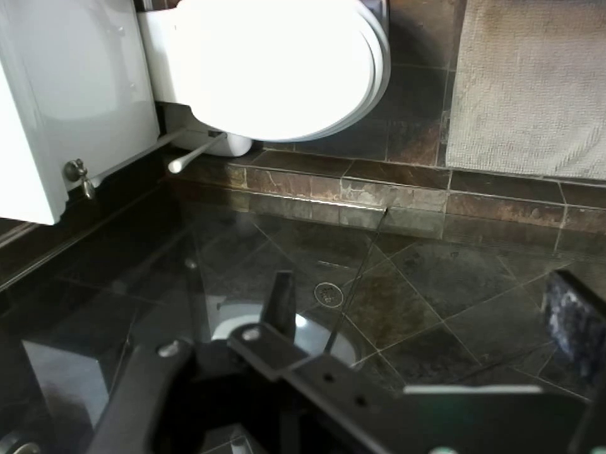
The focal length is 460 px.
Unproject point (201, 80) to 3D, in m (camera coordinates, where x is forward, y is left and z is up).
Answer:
(1.085, 0.232, 0.337)

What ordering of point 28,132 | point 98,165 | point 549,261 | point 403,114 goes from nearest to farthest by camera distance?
point 28,132 → point 98,165 → point 549,261 → point 403,114

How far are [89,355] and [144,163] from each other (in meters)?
0.603

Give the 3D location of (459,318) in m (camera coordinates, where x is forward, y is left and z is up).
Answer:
(1.073, -0.372, -0.218)

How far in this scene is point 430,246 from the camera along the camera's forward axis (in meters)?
1.319

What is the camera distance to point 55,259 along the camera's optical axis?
115.8cm

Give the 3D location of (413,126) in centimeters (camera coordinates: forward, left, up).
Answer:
(135.1, -32.6, 29.8)

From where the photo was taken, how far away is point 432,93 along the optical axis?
50.49 inches

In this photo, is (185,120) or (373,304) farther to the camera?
(185,120)

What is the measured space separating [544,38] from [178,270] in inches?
44.05

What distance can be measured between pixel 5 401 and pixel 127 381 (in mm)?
1018

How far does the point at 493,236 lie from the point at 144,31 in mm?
1034

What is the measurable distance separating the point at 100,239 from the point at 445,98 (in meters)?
1.016

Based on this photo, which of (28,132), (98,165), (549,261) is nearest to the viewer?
(28,132)

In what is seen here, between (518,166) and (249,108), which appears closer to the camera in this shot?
(249,108)

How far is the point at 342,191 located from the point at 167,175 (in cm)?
57.7

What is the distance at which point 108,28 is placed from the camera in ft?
3.327

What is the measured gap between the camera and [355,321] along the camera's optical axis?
3.582 feet

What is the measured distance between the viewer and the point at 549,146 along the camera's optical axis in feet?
4.069

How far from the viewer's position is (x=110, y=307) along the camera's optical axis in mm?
1160

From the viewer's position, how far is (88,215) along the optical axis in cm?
123.4

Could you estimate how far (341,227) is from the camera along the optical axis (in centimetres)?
142.1
